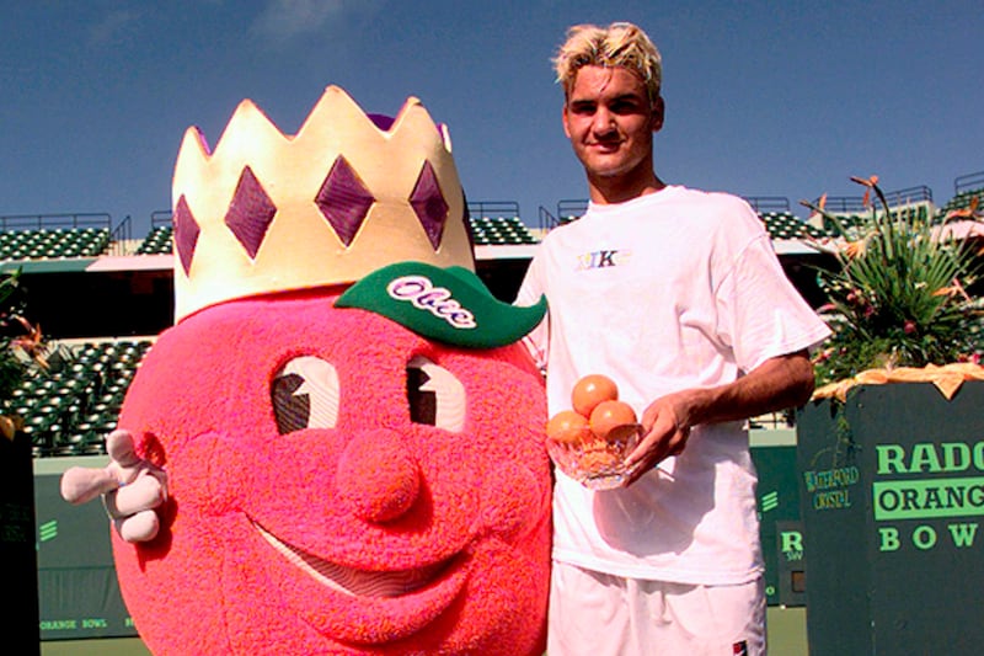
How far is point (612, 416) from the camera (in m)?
2.31
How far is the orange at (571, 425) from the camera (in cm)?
241.2
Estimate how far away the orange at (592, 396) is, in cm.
244.7
